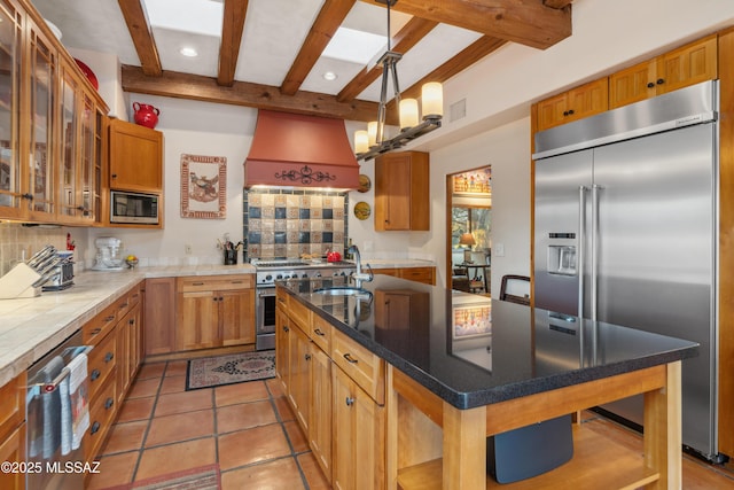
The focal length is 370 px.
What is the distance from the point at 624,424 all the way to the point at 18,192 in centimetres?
374

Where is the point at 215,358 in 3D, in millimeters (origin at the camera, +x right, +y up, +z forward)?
(-1603, -1198, 3955)

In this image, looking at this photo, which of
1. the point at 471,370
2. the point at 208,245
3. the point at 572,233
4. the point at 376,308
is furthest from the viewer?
the point at 208,245

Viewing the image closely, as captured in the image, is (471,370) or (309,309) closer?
(471,370)

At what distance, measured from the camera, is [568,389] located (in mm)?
1023

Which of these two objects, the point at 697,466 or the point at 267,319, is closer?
the point at 697,466

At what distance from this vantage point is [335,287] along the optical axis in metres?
2.44

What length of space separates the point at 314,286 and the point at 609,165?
2132 millimetres

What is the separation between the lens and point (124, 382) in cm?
274

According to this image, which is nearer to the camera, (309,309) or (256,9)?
(309,309)

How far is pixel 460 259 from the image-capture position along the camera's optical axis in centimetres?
737

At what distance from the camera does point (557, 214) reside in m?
2.86

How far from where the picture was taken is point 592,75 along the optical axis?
2621mm

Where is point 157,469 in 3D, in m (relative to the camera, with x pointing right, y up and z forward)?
(-1.15, -1.24, 2.06)

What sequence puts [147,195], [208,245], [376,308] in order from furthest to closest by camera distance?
[208,245], [147,195], [376,308]

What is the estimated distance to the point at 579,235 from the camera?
2666 mm

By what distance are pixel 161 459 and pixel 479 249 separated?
21.5 ft

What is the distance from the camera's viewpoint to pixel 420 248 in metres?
5.56

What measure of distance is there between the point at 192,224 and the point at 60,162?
2213 mm

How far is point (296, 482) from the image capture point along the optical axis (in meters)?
1.96

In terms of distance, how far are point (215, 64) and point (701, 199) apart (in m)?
4.11

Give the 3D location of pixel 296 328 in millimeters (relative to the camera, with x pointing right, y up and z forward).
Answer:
(-444, -527, 2361)

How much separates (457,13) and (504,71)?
1202mm
